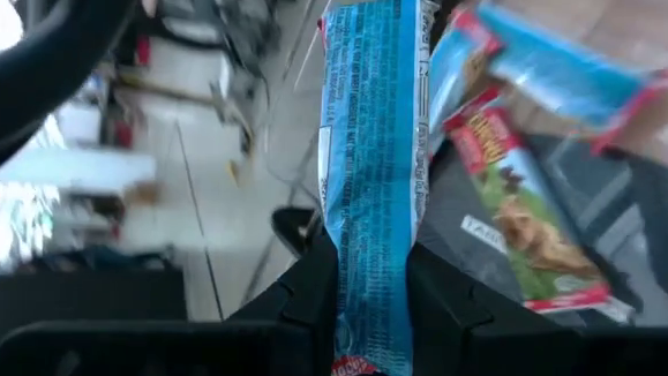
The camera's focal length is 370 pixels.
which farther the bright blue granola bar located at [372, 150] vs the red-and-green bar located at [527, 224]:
The red-and-green bar
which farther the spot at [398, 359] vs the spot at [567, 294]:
The spot at [567, 294]
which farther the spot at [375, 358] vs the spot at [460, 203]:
The spot at [460, 203]
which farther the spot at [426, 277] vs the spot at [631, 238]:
The spot at [631, 238]
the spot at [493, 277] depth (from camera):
22.4 centimeters
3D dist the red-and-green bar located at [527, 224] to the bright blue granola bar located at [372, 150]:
14.5 centimeters
